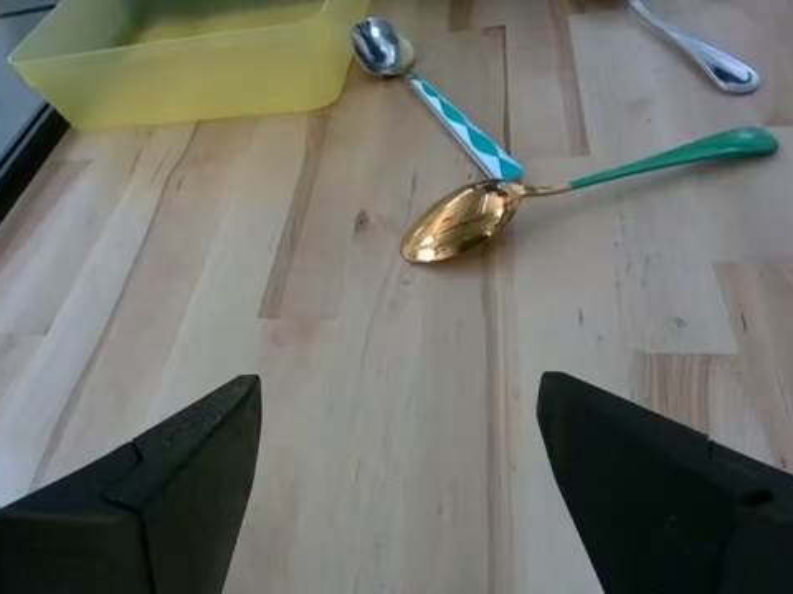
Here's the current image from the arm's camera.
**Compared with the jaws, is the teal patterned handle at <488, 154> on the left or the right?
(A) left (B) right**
B

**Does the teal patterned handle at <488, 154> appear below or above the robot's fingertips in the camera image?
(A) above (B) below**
A

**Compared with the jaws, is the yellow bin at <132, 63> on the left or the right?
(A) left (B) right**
A

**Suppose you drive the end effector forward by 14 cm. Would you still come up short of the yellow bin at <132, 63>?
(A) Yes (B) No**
A

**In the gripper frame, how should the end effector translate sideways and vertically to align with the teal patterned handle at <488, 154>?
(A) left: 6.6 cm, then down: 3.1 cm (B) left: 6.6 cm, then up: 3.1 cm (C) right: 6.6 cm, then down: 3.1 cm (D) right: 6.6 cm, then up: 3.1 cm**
D

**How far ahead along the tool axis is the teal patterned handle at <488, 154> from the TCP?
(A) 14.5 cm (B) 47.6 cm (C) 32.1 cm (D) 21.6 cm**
D

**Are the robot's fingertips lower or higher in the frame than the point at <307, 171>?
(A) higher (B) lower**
B

